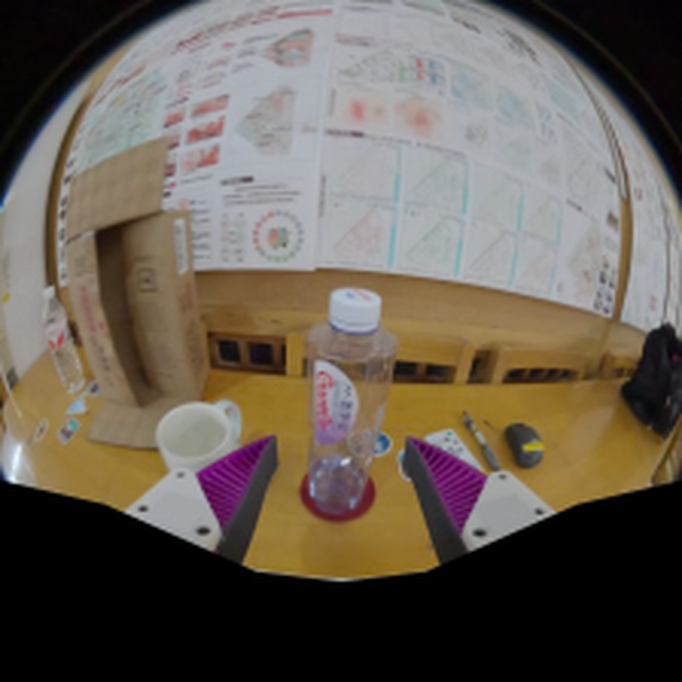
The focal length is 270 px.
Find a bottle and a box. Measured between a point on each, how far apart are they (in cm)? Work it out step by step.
Bottle: pixel (351, 360), depth ~ 15.2 cm
Box: pixel (129, 260), depth ~ 27.7 cm
Offset in the image plane ~ 33.6 cm
Depth offset = 27.7 - 15.2 = 12.5 cm
Distance = sqrt(offset in the image plane**2 + depth offset**2) = sqrt(33.6**2 + 12.5**2) = 35.8 cm
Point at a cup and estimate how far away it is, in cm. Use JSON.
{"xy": [193, 436], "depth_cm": 25.4}
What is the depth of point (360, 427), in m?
0.18
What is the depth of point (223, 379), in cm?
45.8
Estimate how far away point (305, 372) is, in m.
0.50
